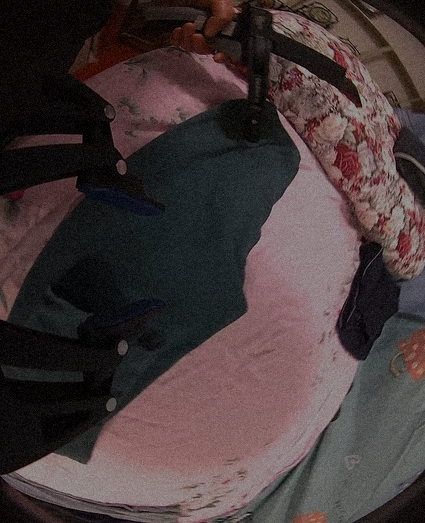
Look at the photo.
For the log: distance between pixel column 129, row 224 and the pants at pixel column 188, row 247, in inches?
2.4
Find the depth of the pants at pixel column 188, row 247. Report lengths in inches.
7.7
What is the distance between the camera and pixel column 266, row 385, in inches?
10.3
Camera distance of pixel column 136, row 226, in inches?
6.7
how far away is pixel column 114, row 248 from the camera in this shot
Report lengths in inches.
6.3
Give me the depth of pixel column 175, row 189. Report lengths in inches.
7.4
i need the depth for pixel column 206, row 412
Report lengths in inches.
8.4
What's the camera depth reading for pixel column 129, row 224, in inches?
6.6
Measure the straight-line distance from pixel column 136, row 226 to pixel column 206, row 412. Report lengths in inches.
9.7
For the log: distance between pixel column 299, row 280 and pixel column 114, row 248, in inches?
10.2
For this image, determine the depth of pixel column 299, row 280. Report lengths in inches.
11.4
